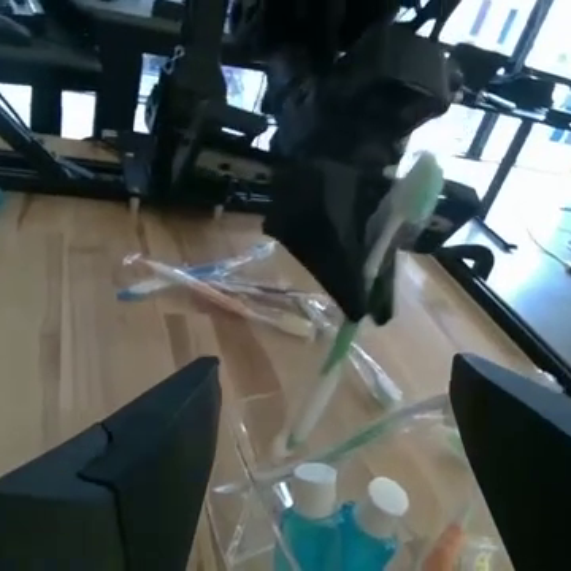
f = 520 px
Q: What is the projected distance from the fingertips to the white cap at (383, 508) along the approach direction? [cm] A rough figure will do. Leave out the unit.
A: 10
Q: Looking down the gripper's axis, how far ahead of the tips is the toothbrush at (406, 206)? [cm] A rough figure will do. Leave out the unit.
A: 16
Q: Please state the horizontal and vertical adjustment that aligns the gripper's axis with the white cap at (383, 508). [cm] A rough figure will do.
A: right by 3; down by 13
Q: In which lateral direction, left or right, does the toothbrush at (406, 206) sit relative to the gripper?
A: right
